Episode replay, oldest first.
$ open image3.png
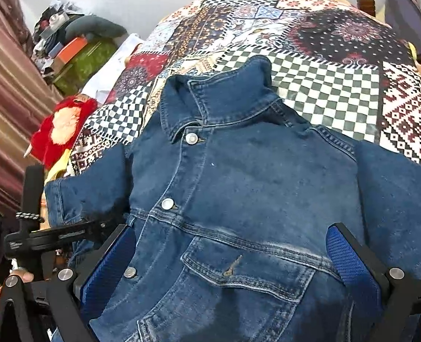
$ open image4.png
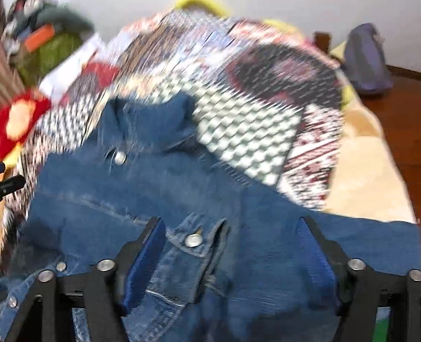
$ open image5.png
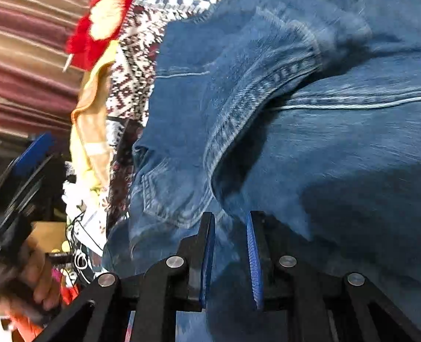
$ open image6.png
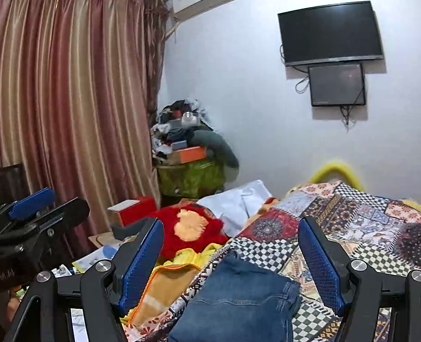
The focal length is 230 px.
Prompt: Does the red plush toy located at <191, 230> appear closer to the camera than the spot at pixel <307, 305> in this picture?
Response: no

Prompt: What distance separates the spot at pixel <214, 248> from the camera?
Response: The depth is 0.792m.

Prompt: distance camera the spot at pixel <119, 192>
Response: Approximately 1.837m.

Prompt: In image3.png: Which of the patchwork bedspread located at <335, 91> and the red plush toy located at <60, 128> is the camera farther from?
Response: It would be the red plush toy.

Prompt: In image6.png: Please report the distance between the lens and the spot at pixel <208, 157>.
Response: 1.950m or so.

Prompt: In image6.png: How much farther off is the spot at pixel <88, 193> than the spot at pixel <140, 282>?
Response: 1.512m farther.

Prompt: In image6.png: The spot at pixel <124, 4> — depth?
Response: About 1.746m.

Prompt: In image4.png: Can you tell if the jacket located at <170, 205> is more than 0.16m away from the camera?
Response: yes

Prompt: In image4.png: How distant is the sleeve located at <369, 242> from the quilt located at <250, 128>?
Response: Just about 0.247m.

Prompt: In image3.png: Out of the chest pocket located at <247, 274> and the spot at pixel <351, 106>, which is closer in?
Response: Going with the chest pocket located at <247, 274>.

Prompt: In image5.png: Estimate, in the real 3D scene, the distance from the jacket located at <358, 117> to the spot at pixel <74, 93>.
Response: My estimate is 1.730m.

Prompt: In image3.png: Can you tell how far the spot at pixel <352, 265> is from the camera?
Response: The spot at pixel <352, 265> sits about 0.079m away.

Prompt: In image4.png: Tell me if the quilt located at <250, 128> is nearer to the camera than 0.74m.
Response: yes

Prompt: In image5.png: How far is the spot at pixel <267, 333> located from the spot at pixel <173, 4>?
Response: Straight line: 0.416m.

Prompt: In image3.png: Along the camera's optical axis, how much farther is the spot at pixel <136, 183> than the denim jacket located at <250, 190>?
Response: Around 0.095m deeper.

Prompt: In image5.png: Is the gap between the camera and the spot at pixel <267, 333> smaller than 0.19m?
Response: yes

